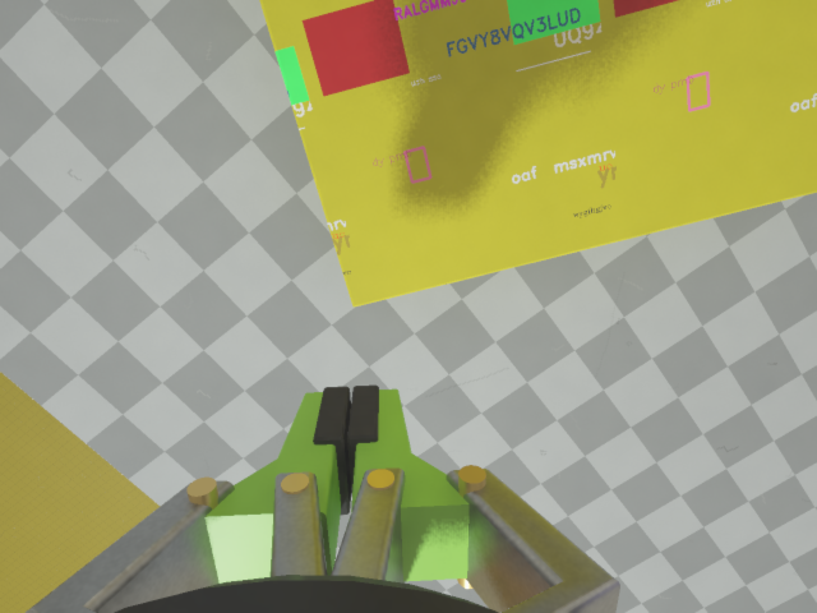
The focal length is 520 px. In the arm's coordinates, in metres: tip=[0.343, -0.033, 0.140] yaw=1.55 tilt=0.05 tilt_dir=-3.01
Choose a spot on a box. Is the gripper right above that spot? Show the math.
Box: at (540, 124)
Where the gripper would land: (368, 302)
Gap right in the picture ~ 0.052 m
Gap up in the picture ~ 0.063 m
Picture right, in the arm's axes = (cos(yaw), sin(yaw)) = (cos(1.55), sin(1.55)) = (0.021, 1.000)
Picture up, in the arm's axes = (-sin(yaw), cos(yaw)) = (-1.000, 0.021)
Move = gap right * picture right + gap up * picture up = 0.052 * (0.021, 1.000) + 0.063 * (-1.000, 0.021) = (-0.062, 0.053) m
Target = tip + move = (0.343, -0.033) + (-0.062, 0.053) = (0.281, 0.020) m
Distance to move = sqrt((-0.062)**2 + 0.053**2) = 0.082 m
Lined up (within 0.02 m)? 0.082 >= 0.02, so no
